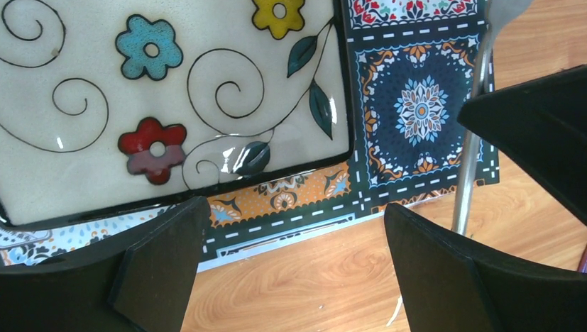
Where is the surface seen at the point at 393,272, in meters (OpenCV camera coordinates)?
(0.086, 0.091, 0.259)

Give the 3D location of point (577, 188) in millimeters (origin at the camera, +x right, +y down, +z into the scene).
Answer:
(108, 8, 114)

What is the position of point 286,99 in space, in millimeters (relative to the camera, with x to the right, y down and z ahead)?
(-5, -43, 200)

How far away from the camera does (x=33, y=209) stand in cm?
16.6

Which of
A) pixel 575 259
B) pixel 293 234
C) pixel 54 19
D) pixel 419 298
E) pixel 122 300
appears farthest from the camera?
pixel 575 259

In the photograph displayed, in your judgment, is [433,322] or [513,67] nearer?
[433,322]

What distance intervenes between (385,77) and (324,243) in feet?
0.44

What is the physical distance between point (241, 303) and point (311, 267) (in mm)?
59

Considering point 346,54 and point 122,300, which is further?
point 346,54

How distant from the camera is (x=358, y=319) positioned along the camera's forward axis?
0.844 feet

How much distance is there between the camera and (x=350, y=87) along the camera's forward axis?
20.1 cm

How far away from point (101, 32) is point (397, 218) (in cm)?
18.1

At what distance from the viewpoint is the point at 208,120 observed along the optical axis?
0.622ft

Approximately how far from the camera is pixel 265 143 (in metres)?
0.20

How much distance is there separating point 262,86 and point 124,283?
143 millimetres

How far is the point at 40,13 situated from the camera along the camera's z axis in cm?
15.9

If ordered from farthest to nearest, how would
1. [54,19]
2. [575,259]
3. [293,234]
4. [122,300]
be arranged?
[575,259] → [293,234] → [54,19] → [122,300]

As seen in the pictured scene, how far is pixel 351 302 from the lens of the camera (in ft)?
0.83

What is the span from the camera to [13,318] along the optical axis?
53 millimetres

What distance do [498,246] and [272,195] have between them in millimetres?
229

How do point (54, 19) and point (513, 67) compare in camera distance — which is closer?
point (54, 19)

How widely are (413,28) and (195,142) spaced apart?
0.18m

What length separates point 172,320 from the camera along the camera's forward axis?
0.11 metres
